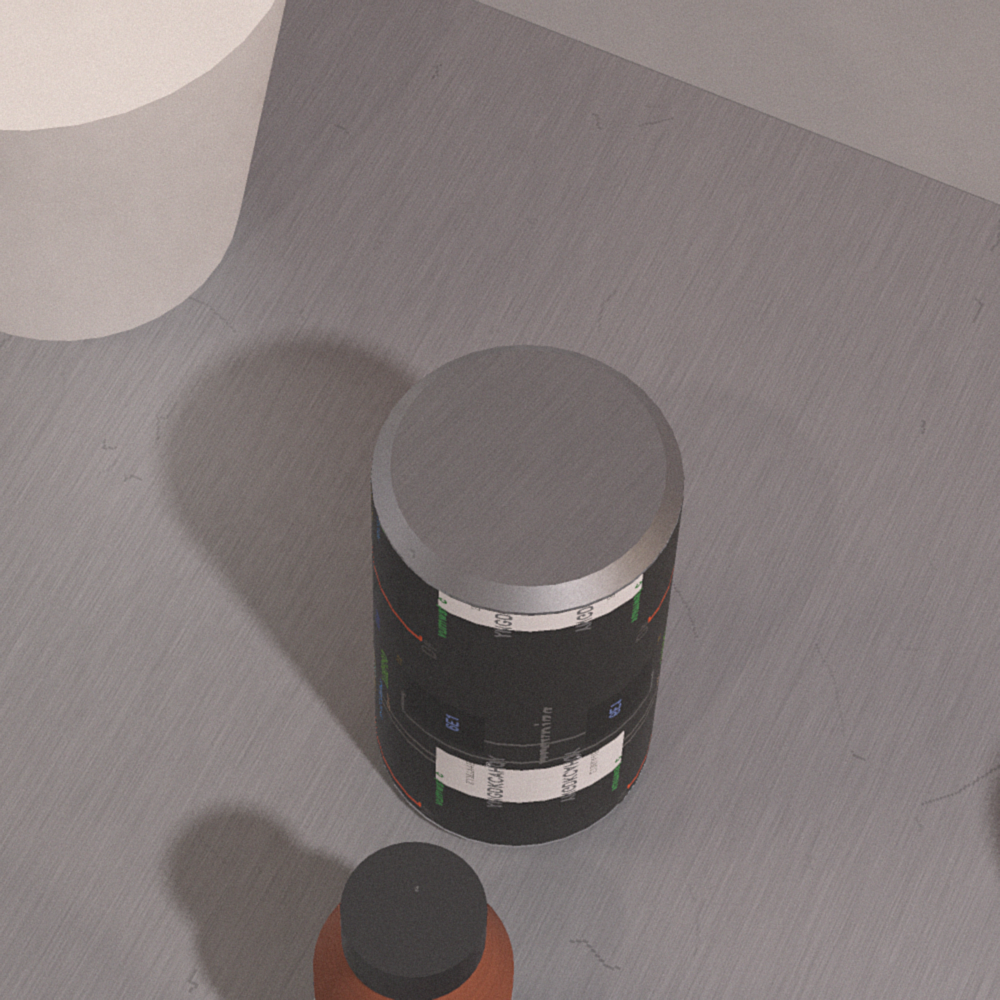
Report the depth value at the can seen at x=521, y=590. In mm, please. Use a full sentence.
The camera sees the can seen at x=521, y=590 at a depth of 708 millimetres.
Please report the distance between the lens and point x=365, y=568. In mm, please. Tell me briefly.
The camera depth at point x=365, y=568 is 850 millimetres.
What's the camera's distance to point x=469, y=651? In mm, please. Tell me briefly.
The depth of point x=469, y=651 is 729 millimetres.
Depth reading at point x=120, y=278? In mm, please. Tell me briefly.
Point x=120, y=278 has a depth from the camera of 854 millimetres.
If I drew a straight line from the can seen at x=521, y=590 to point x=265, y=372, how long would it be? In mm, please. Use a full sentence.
Between the can seen at x=521, y=590 and point x=265, y=372, the distance is 188 millimetres.
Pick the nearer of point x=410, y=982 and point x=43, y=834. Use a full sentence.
In the comparison between point x=410, y=982 and point x=43, y=834, the closer to the camera is point x=410, y=982.
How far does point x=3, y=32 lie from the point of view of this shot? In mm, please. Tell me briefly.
The camera is separated from point x=3, y=32 by 787 millimetres.
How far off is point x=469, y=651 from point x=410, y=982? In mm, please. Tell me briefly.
Between point x=410, y=982 and point x=469, y=651, the distance is 74 millimetres.
